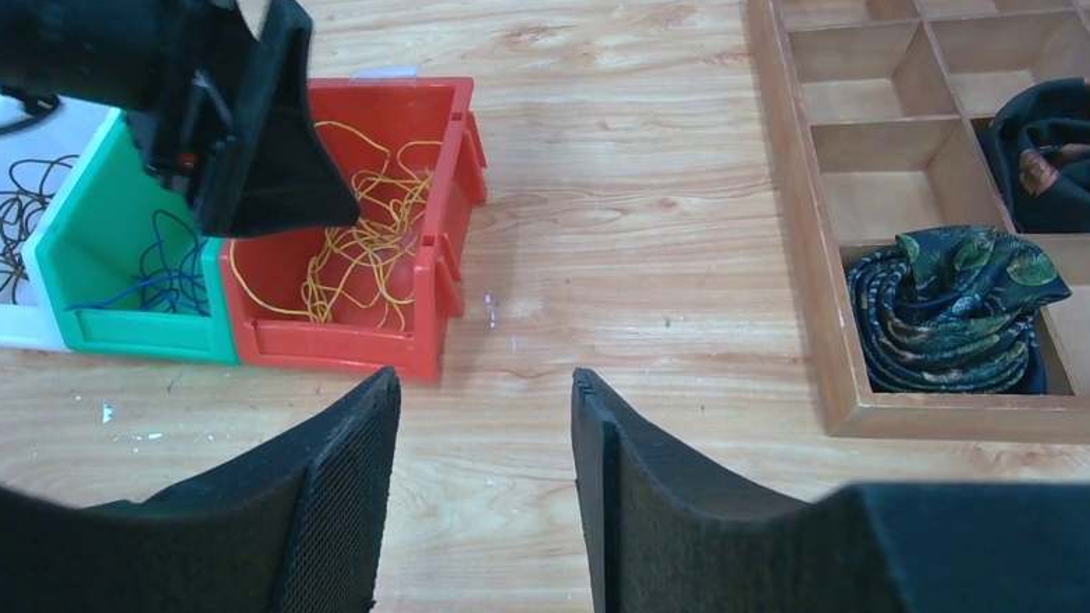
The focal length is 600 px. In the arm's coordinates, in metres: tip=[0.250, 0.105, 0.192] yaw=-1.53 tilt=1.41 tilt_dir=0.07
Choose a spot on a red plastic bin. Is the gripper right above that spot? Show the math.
Red plastic bin: at (404, 110)
Where the gripper would land: (554, 527)
Gap right in the image ≈ -0.083 m
Gap up in the image ≈ 0.245 m
Image right, in the arm's axes = (cos(yaw), sin(yaw)) = (cos(-1.53), sin(-1.53)) = (0.041, -0.999)
Image up, in the arm's axes = (-sin(yaw), cos(yaw)) = (0.999, 0.041)
Move = gap right · image right + gap up · image up = -0.083 · (0.041, -0.999) + 0.245 · (0.999, 0.041) = (0.241, 0.093) m
Goal = tip + move = (0.250, 0.105) + (0.241, 0.093) = (0.491, 0.198) m
Distance to move = √(0.241² + 0.093²) = 0.258 m
Lined up (within 0.02 m)? 0.258 ≥ 0.02, so no
